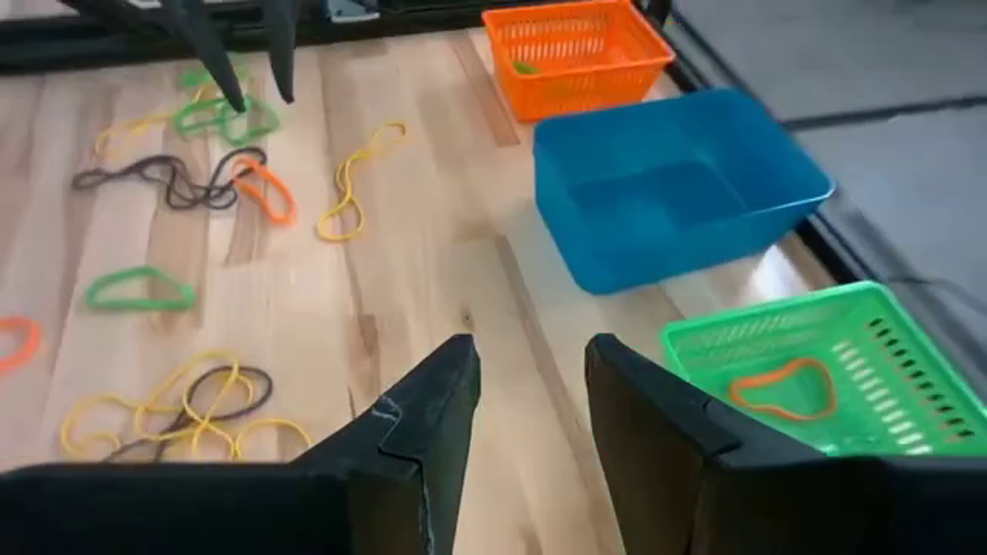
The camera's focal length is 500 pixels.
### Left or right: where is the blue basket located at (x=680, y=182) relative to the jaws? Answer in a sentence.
Relative to the end effector, the blue basket located at (x=680, y=182) falls on the right.

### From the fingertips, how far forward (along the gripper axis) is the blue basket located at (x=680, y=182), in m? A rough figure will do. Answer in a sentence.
Along the gripper's pointing direction, the blue basket located at (x=680, y=182) lies ahead of the fingertips by 0.33 meters.

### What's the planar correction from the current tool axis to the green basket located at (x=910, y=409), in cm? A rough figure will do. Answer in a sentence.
The sideways and vertical offset from the gripper's axis to the green basket located at (x=910, y=409) is 23 centimeters to the right and 12 centimeters down.

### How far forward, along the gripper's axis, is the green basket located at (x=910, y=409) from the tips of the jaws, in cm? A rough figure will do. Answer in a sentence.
The forward offset of the green basket located at (x=910, y=409) from the gripper's fingertips along the tool axis is 15 centimeters.

